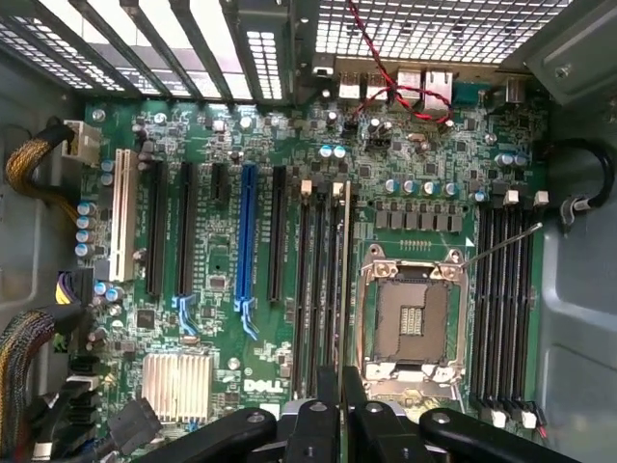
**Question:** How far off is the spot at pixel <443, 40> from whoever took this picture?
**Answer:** 20.2 cm

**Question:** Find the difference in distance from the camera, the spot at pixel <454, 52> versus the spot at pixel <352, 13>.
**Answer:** 3.3 cm

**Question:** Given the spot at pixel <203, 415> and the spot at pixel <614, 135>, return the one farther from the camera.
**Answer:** the spot at pixel <203, 415>

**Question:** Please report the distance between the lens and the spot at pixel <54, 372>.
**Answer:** 24.9 cm

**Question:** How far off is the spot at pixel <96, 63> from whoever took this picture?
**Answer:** 20.8 cm

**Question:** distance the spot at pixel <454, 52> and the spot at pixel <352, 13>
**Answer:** 7.1 cm

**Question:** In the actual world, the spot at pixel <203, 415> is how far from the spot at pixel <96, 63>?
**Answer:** 22.7 cm

